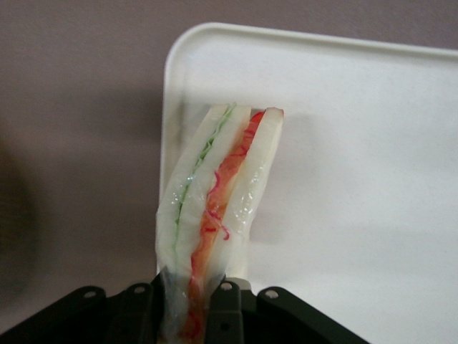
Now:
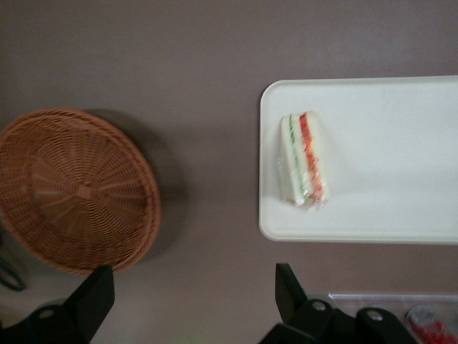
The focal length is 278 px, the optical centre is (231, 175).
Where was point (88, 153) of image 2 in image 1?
out of view
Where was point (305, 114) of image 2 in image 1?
[262, 112]
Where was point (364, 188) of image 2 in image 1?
[360, 273]
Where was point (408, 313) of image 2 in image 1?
out of view
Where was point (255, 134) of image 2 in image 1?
[160, 136]
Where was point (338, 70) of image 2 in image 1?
[347, 22]
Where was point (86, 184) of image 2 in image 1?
out of view
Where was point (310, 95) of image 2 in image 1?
[278, 71]
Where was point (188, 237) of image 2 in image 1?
[41, 296]
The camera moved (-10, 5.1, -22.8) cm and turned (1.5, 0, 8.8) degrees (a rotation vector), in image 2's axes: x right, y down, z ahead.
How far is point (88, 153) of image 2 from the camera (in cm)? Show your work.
Match in image 1: out of view, so can't triangulate
Estimated depth: about 46.5 cm
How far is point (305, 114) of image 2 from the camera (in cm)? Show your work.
Match in image 1: (262, 112)
Lens distortion: small
Corrected for the turn = (262, 112) rotated by (-1.5, 0, -8.8) degrees = (252, 116)
Parallax in x = 252 - 305 = -53 px
Pixels from centre = 252 - 231 = 21 px
Depth = (focal length * move right - pixels from centre * move ahead) / parallax = (278 * (-10) - 21 * (-22.8)) / (-53) = (-2780 - (-478.8)) / (-53) = -2301.2 / (-53) = 43.4 cm
